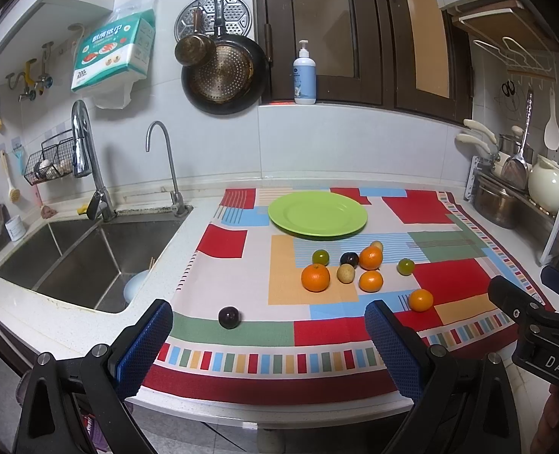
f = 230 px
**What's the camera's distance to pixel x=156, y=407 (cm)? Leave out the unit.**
16.6

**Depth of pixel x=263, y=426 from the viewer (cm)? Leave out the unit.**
16.5

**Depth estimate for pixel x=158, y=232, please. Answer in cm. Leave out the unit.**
57.9

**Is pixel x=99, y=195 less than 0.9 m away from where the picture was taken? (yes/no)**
yes

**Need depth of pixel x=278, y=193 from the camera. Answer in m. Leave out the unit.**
0.621

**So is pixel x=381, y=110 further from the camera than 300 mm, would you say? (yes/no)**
yes

